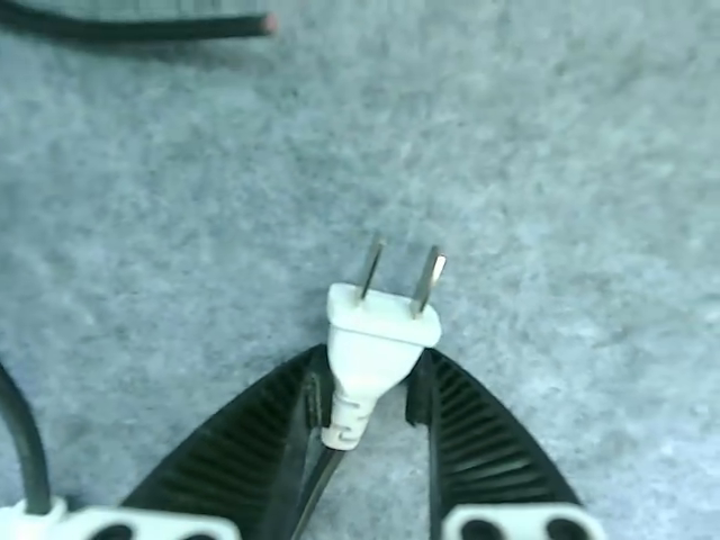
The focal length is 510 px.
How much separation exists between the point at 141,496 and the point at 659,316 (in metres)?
0.117

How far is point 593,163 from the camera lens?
0.111 metres

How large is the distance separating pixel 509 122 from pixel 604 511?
112mm

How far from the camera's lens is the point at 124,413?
0.443 ft

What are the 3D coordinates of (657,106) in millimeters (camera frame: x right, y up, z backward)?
(59, 35, -107)

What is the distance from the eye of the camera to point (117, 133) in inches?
4.32

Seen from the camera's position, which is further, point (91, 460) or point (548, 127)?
point (91, 460)

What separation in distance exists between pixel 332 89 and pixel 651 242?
0.080 metres

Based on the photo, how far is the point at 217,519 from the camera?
0.260ft

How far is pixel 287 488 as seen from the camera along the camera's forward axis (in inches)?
3.74

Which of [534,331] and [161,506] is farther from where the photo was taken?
[534,331]

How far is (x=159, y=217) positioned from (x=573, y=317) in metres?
0.101

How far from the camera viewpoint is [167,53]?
0.104 metres

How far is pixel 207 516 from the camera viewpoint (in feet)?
0.261

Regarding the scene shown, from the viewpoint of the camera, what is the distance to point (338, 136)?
0.361 ft

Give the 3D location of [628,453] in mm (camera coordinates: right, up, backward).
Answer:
(68, -49, -137)

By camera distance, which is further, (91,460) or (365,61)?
(91,460)
